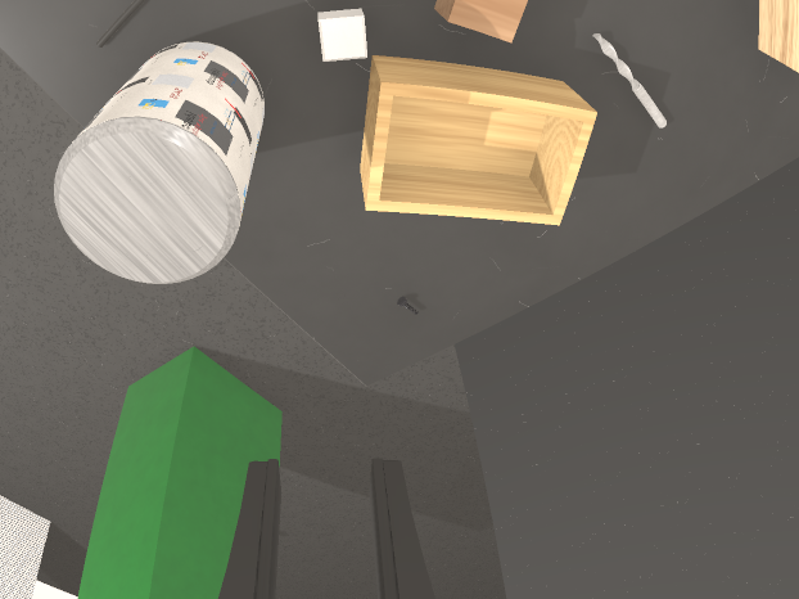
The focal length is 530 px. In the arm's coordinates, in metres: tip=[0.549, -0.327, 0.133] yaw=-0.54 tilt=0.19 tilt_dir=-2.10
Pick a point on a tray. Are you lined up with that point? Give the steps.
Tray: pixel (470, 142)
Going straight down, the gripper lands at: (321, 103)
Offset right in the image ≈ 0.083 m
Offset up in the image ≈ -0.020 m
Image right, in the arm's axes = (cos(yaw), sin(yaw)) = (cos(-0.54), sin(-0.54)) = (0.858, -0.514)
Image up, in the arm's axes = (-sin(yaw), cos(yaw)) = (0.514, 0.858)
Move = offset right × image right + offset up × image up = 0.083 × (0.858, -0.514) + (-0.020) × (0.514, 0.858) = (0.061, -0.060) m
Target = tip + move = (0.549, -0.327) + (0.061, -0.060) = (0.610, -0.387) m
Distance to move = √(0.061² + (-0.060)²) = 0.086 m
Lined up (within 0.02 m)? 0.086 ≥ 0.02, so no
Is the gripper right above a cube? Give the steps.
Cube: pixel (342, 35)
Going straight down, the gripper lands at: (321, 103)
Offset right in the image ≈ 0.010 m
Offset up in the image ≈ 0.043 m
Image right, in the arm's axes = (cos(yaw), sin(yaw)) = (cos(-0.54), sin(-0.54)) = (0.858, -0.514)
Image up, in the arm's axes = (-sin(yaw), cos(yaw)) = (0.514, 0.858)
Move = offset right × image right + offset up × image up = 0.010 × (0.858, -0.514) + 0.043 × (0.514, 0.858) = (0.031, 0.032) m
Target = tip + move = (0.549, -0.327) + (0.031, 0.032) = (0.580, -0.295) m
Distance to move = √(0.031² + 0.032²) = 0.045 m
Lined up (within 0.02 m)? 0.045 ≥ 0.02, so no
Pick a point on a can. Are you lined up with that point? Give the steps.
Can: pixel (165, 166)
Going straight down, the gripper lands at: (321, 103)
Offset right in the image ≈ -0.054 m
Offset up in the image ≈ 0.021 m (as if seen from straight overhead; perspective puts the point's pixel below the landing spot)
Image right, in the arm's axes = (cos(yaw), sin(yaw)) = (cos(-0.54), sin(-0.54)) = (0.858, -0.514)
Image up, in the arm's axes = (-sin(yaw), cos(yaw)) = (0.514, 0.858)
Move = offset right × image right + offset up × image up = -0.054 × (0.858, -0.514) + 0.021 × (0.514, 0.858) = (-0.036, 0.046) m
Target = tip + move = (0.549, -0.327) + (-0.036, 0.046) = (0.513, -0.281) m
Distance to move = √((-0.036)² + 0.046²) = 0.058 m
Lined up (within 0.02 m)? 0.058 ≥ 0.02, so no
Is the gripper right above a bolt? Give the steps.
Bolt: pixel (405, 303)
Going straight down, the gripper lands at: (321, 103)
Offset right in the image ≈ 0.056 m
Offset up in the image ≈ -0.139 m
Image right, in the arm's axes = (cos(yaw), sin(yaw)) = (cos(-0.54), sin(-0.54)) = (0.858, -0.514)
Image up, in the arm's axes = (-sin(yaw), cos(yaw)) = (0.514, 0.858)
Move = offset right × image right + offset up × image up = 0.056 × (0.858, -0.514) + (-0.139) × (0.514, 0.858) = (-0.023, -0.148) m
Target = tip + move = (0.549, -0.327) + (-0.023, -0.148) = (0.526, -0.475) m
Distance to move = √((-0.023)² + (-0.148)²) = 0.150 m
Lined up (within 0.02 m)? 0.150 ≥ 0.02, so no
